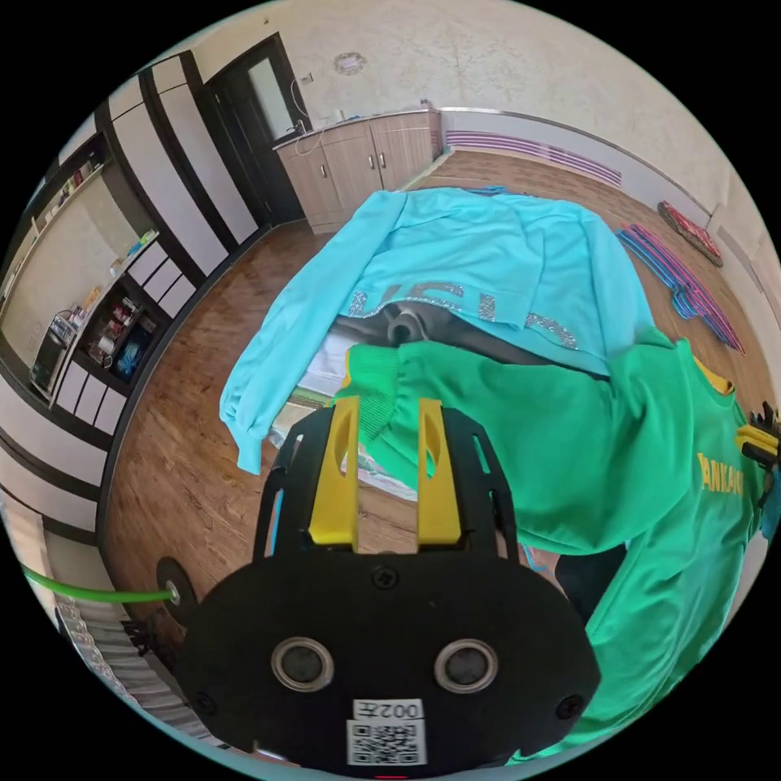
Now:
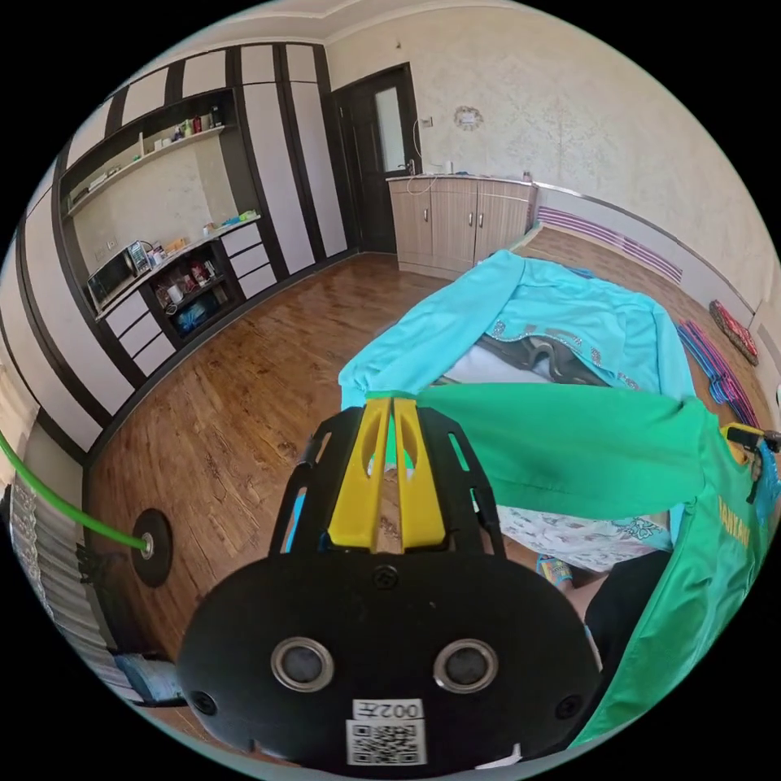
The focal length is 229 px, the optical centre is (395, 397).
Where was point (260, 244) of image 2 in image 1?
[168, 259]
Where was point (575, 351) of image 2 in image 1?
[453, 309]
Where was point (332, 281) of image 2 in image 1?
[251, 268]
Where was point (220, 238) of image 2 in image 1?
[127, 272]
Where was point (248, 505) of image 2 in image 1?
[233, 524]
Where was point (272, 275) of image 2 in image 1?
[190, 284]
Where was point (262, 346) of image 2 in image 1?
[198, 363]
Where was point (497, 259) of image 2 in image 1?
[369, 205]
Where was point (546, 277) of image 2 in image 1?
[437, 208]
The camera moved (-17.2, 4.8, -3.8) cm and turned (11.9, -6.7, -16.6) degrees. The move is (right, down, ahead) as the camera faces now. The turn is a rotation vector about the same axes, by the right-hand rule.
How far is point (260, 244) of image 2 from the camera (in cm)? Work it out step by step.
Match in image 1: (168, 259)
Lens distortion: too large to triangulate
Estimated depth ≈ 182.3 cm
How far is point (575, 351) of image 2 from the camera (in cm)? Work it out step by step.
Match in image 1: (453, 309)
Lens distortion: too large to triangulate
Estimated depth ≈ 29.9 cm
